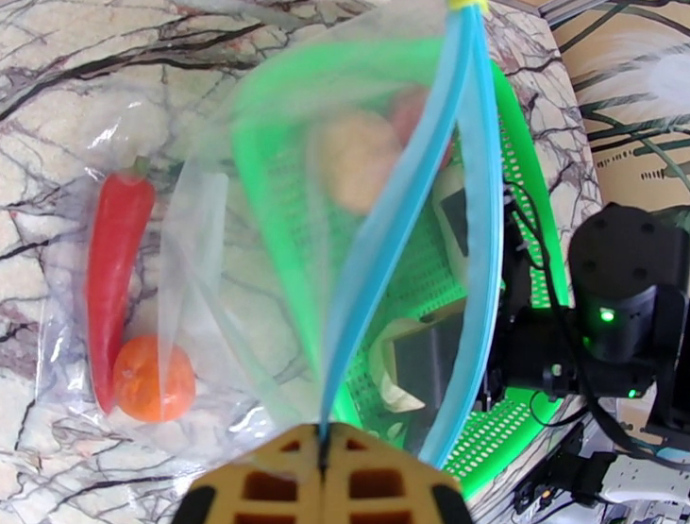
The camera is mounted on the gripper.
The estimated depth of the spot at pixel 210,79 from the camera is 297 mm.
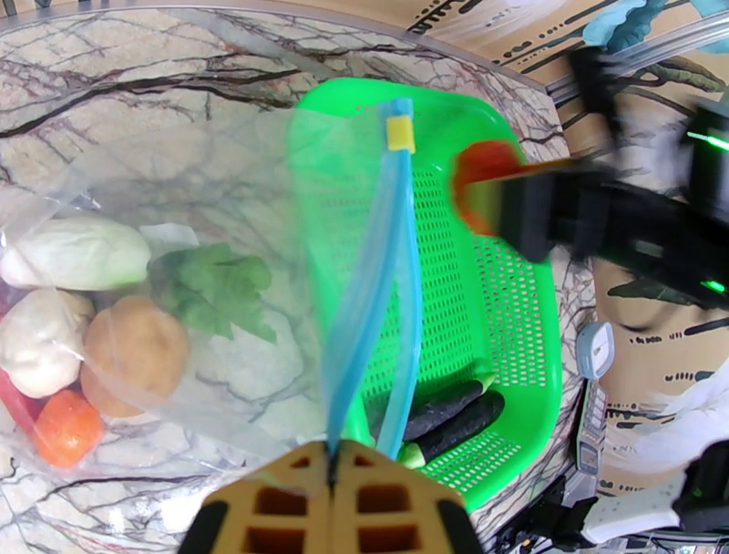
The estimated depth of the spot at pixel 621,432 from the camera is 586 mm.
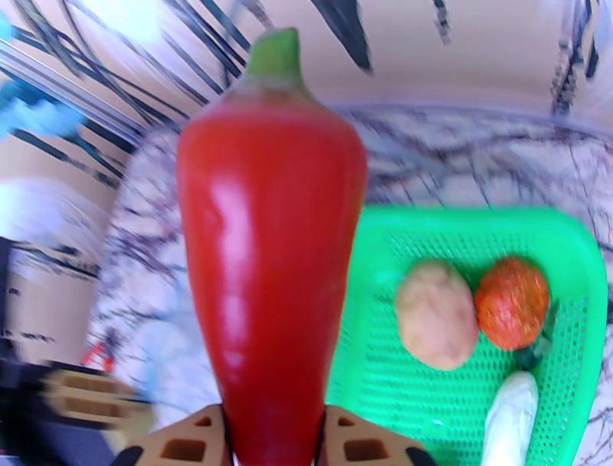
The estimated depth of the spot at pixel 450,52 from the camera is 269 mm.
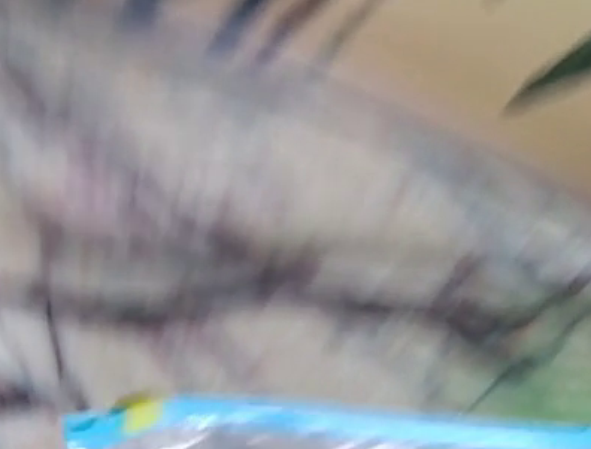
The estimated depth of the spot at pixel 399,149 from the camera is 359 mm.
